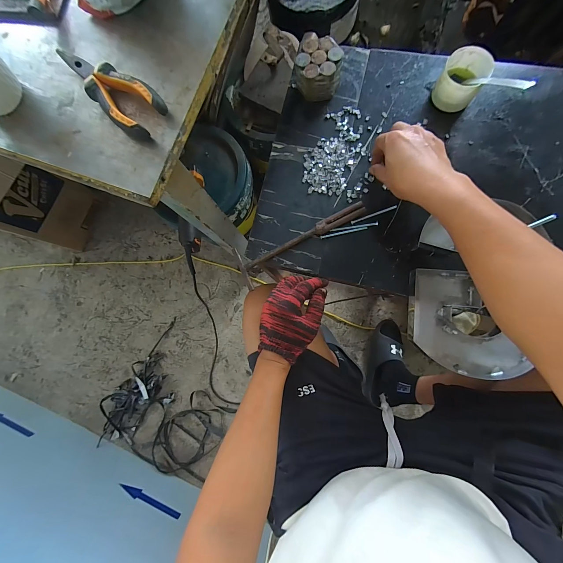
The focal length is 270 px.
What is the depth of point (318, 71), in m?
0.42
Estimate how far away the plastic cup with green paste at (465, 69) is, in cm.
41.7
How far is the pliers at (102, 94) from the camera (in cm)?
29.7
